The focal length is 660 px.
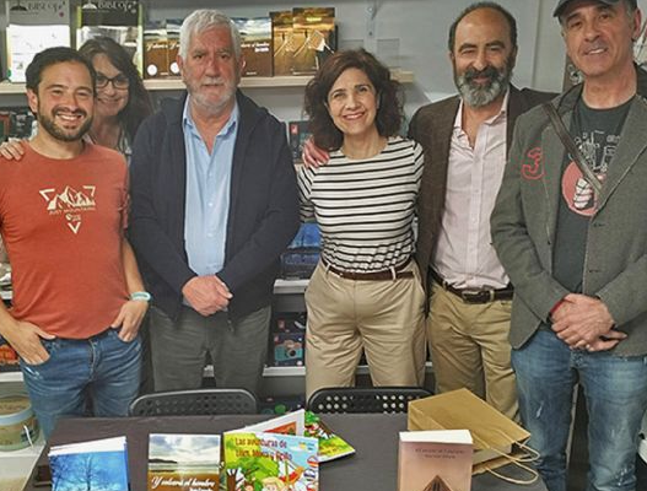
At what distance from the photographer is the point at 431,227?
2205 mm

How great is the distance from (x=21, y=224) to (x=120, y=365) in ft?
1.81

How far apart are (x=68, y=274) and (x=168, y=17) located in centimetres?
107

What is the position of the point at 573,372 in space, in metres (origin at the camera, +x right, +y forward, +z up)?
(0.72, 1.90, -0.37)

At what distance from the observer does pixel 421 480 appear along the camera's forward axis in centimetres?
126

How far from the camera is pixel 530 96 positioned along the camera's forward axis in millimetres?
2150

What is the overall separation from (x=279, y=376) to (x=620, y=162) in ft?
5.53

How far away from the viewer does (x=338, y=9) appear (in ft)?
8.41

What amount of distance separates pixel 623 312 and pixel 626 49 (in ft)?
2.24

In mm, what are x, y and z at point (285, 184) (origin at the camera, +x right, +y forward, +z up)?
(-127, 2223, 203)

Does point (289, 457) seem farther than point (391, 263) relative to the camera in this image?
No

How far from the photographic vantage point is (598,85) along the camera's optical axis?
69.5 inches

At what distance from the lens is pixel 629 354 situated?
1.75m

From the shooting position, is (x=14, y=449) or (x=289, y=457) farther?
(x=14, y=449)

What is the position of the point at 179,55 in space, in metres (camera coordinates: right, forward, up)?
(-0.49, 2.28, 0.65)

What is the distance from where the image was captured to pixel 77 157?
80.7 inches

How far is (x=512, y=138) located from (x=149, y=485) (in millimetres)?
1445

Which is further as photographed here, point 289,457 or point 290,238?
point 290,238

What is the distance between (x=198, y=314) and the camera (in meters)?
2.33

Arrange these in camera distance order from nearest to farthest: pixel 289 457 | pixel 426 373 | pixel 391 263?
pixel 289 457 < pixel 391 263 < pixel 426 373

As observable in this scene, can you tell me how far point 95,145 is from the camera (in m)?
2.14

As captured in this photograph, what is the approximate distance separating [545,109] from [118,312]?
1.45 metres

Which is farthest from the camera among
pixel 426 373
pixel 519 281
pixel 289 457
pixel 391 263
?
pixel 426 373
